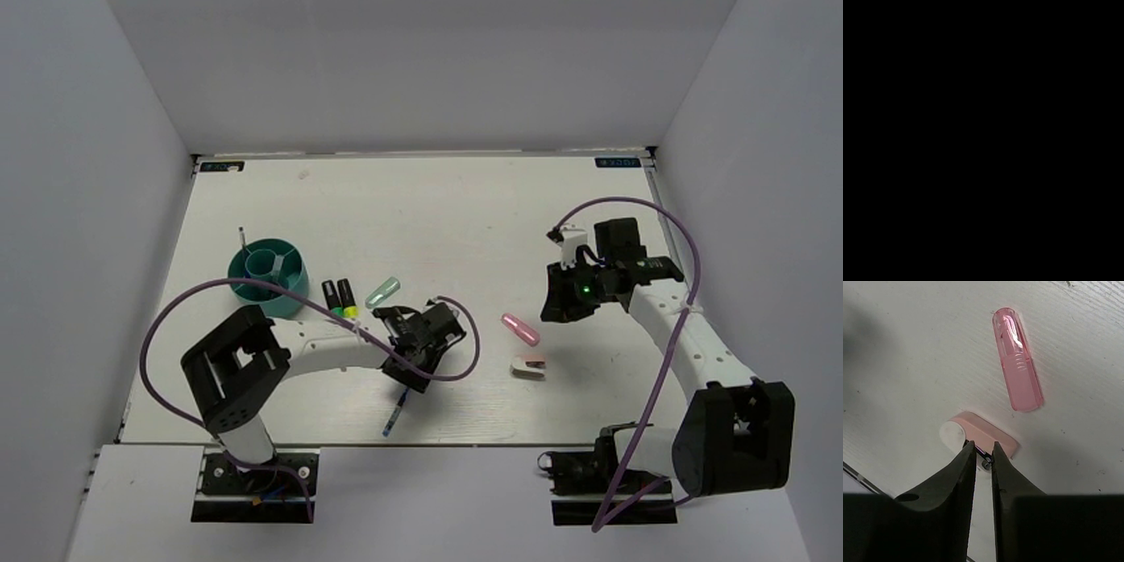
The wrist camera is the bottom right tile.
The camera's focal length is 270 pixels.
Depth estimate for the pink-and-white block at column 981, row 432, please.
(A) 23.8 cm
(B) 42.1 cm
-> A
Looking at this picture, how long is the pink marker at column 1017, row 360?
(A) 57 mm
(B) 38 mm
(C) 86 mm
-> C
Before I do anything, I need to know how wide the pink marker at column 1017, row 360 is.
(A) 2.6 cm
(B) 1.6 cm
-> A
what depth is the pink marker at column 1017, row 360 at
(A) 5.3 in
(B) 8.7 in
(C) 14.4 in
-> B
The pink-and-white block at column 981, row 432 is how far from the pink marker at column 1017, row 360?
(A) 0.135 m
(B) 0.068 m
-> B
